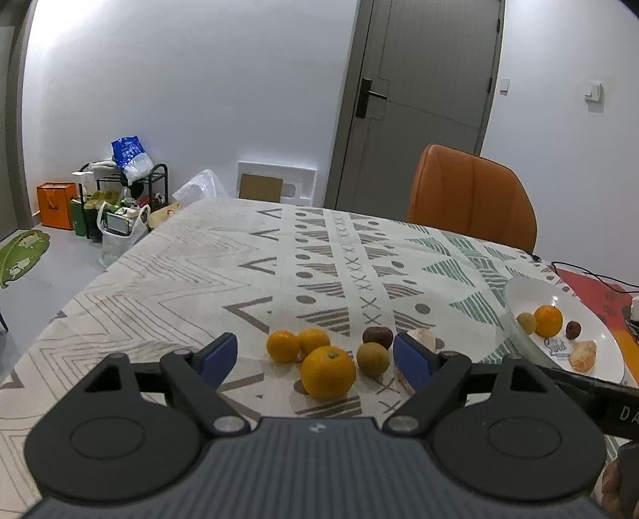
Is the spot at pixel (516, 104) more in the foreground than the spot at pixel (106, 117)? Yes or no?
yes
Which is closer to the camera if you compare the spot at pixel (528, 343) and the spot at pixel (87, 98)? Answer in a sentence.
The spot at pixel (528, 343) is nearer the lens.
Distance of the spot at pixel (516, 104) relative to the spot at pixel (233, 204) in centimeters? Tell me briefly.
approx 156.9 centimeters
Measure the spot at pixel (87, 98) to the spot at pixel (401, 111), straight line. I need it in centimeters. Answer in a sentence.
It comes to 204.9 centimeters.
From this vantage point, how far off is the spot at pixel (233, 204) in centimeters? Tell me briefly.
Roughly 49.0 centimeters.
What is the distance between the camera and the spot at pixel (401, 111) in centimeters? Answer in a sentence.
Its depth is about 145.6 centimeters.
I want to know how far the spot at pixel (249, 278) is from the camera. I need it in centimeters. Answer in a sentence.
It's 30.2 centimeters away.
Distance from the spot at pixel (528, 343) to the spot at pixel (106, 117) in centimeters? Tell me briefly.
Roughly 224.1 centimeters in a straight line.
